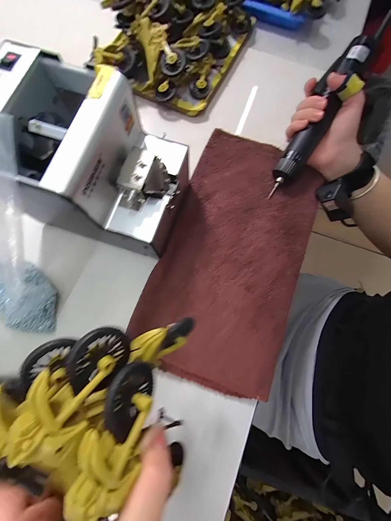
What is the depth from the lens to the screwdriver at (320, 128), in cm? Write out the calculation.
Edges: (361, 35), (269, 199)
Actual span parallel to the image plane ≈ 25.8 cm
Span in the image = sqrt((361 - 269)^2 + (199 - 35)^2) = 188 px
Focal length ≈ 220 px
Distance from the camera = focal length * actual span / span in the image = 220 * 25.8 / 188 = 30.2 cm
